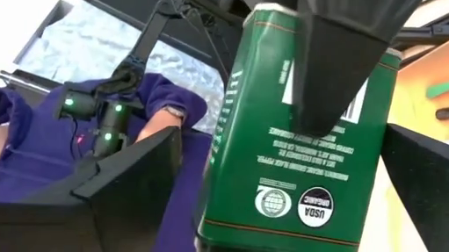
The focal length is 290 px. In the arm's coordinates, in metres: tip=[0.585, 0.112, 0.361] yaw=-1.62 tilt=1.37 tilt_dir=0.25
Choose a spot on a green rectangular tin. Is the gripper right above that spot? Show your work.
Green rectangular tin: pixel (278, 147)
Spot straight below the gripper: below the picture
Gap right in the picture ≈ 0.011 m
Gap up in the picture ≈ -0.015 m (measured parallel to the ground, though from here the point appears above the landing spot)
Picture right, in the arm's axes = (cos(yaw), sin(yaw)) = (cos(-1.62), sin(-1.62)) = (-0.049, -0.999)
Picture up, in the arm's axes = (-sin(yaw), cos(yaw)) = (0.999, -0.049)
Move = gap right × picture right + gap up × picture up = 0.011 × (-0.049, -0.999) + (-0.015) × (0.999, -0.049) = (-0.016, -0.010) m
Goal = tip + move = (0.585, 0.112) + (-0.016, -0.010) = (0.569, 0.102) m
Length of the move = √((-0.016)² + (-0.010)²) = 0.019 m
Lined up (within 0.02 m)? 0.019 < 0.02, so yes
